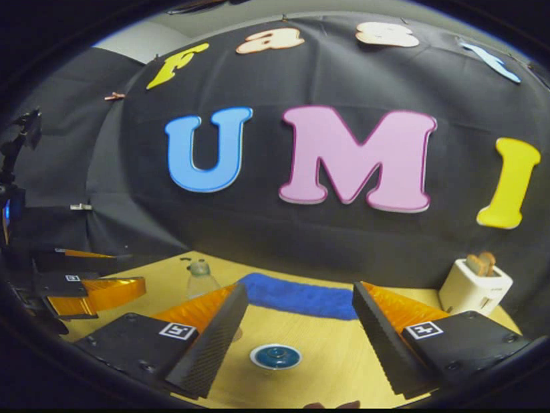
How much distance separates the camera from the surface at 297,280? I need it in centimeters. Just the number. 57.7
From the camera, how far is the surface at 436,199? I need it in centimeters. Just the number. 36.7
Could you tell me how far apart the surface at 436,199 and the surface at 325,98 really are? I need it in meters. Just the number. 0.391
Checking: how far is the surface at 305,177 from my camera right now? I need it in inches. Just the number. 18.9
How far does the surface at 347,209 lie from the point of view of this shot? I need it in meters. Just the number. 0.462
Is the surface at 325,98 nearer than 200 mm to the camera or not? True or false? False.
